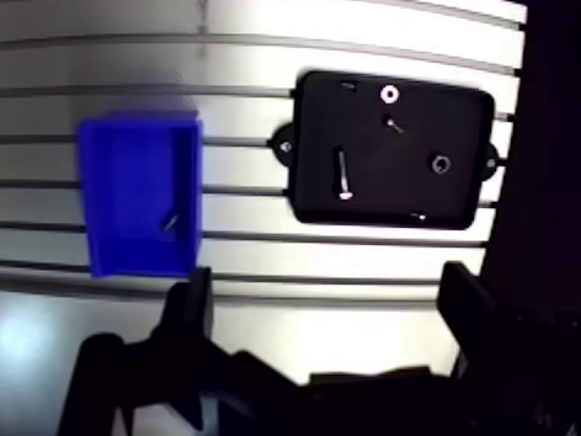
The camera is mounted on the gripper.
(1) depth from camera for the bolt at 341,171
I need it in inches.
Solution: 18.0
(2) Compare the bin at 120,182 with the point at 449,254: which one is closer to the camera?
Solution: bin at 120,182
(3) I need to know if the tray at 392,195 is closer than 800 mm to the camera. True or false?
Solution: True.
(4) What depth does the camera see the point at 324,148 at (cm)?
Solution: 45.8
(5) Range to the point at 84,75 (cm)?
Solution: 41.0
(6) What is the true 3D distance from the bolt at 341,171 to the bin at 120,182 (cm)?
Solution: 22.1
